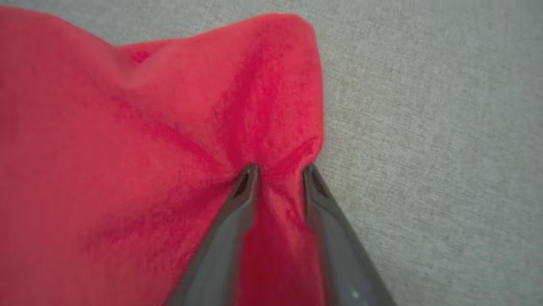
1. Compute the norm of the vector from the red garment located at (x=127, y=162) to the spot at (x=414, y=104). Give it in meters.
0.149
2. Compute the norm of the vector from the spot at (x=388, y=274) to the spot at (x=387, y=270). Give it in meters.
0.002
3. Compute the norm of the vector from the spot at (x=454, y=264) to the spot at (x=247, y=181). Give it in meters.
0.108
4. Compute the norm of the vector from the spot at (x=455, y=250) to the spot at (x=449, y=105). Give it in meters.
0.077
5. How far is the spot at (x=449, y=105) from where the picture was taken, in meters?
0.115
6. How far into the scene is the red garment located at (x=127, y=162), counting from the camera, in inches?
3.7
